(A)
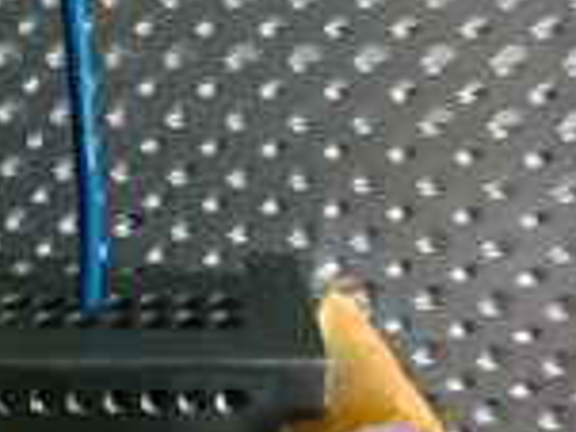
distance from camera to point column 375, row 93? 367 millimeters.
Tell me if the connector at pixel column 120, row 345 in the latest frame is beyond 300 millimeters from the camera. No.
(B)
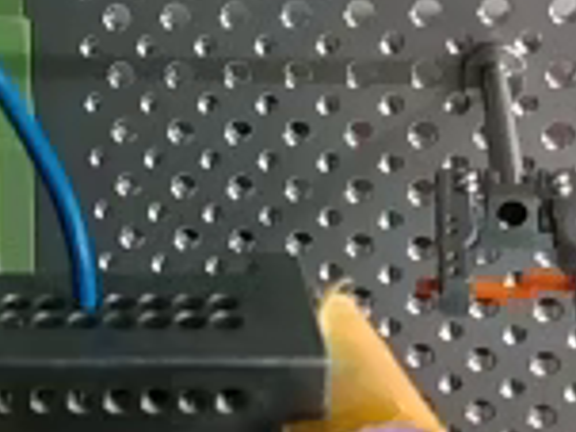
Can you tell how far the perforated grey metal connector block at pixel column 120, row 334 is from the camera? 119 millimeters.
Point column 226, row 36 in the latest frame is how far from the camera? 379 millimeters.
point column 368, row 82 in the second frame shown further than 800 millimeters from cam No.
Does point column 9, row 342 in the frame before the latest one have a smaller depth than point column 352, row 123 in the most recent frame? Yes.
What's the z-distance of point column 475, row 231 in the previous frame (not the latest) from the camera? 381 millimeters.
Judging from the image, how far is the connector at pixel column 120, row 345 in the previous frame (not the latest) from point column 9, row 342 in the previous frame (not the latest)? 12 millimeters.
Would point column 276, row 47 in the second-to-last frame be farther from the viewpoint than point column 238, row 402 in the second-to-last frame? Yes.
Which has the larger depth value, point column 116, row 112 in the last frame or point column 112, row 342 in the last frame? Point column 116, row 112 in the last frame.
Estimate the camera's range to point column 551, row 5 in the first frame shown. 352 millimeters.
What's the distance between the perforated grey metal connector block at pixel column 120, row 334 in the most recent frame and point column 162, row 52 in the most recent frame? 274 millimeters.
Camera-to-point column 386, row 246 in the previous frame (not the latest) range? 386 millimeters.
